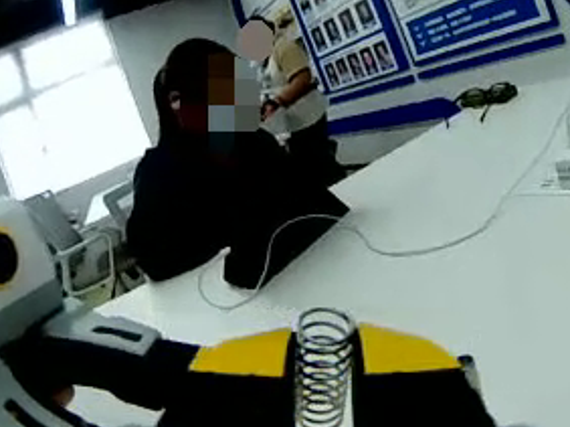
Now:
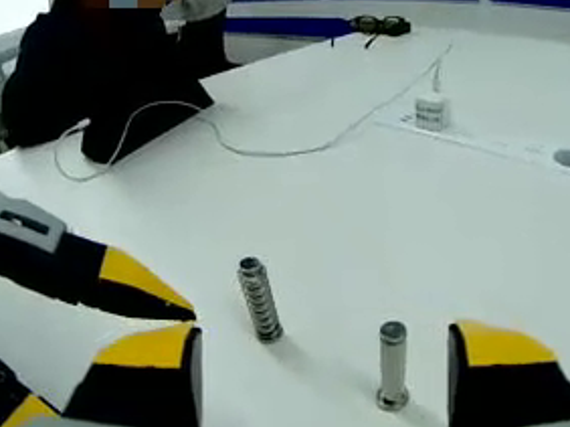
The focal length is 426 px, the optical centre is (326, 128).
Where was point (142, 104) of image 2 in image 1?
[280, 223]
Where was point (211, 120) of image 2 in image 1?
[353, 227]
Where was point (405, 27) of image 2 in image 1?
[512, 90]
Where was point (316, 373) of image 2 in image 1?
out of view
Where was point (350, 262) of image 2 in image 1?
[542, 340]
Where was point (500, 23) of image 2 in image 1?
out of view
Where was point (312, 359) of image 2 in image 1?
out of view
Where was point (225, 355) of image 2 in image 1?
out of view
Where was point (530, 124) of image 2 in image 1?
out of view
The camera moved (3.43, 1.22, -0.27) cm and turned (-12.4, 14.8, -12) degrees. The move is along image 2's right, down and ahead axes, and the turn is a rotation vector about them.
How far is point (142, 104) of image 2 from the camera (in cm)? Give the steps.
Same point in image 1: (280, 223)
Lens distortion: too large to triangulate
Depth by eye: about 55.6 cm
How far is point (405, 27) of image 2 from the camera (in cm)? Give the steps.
Same point in image 1: (512, 90)
Lens distortion: too large to triangulate
Depth by eye: about 106.3 cm
